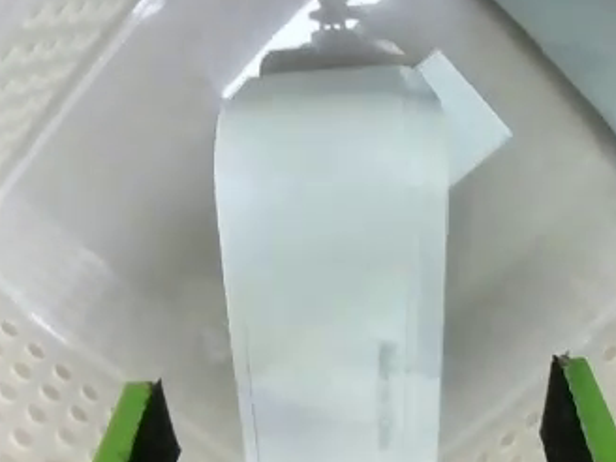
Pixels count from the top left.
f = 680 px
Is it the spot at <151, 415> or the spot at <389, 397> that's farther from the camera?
The spot at <389, 397>.
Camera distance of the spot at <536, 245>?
Approx. 21.6 cm.
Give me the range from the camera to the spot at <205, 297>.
Approx. 22.4 cm.
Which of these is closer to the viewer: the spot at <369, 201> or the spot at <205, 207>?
The spot at <369, 201>.
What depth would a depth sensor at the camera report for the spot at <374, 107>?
Approx. 13.6 cm.
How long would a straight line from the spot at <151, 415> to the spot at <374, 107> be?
Approx. 7.7 cm.
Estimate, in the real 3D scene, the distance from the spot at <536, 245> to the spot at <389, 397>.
Approx. 8.8 cm.
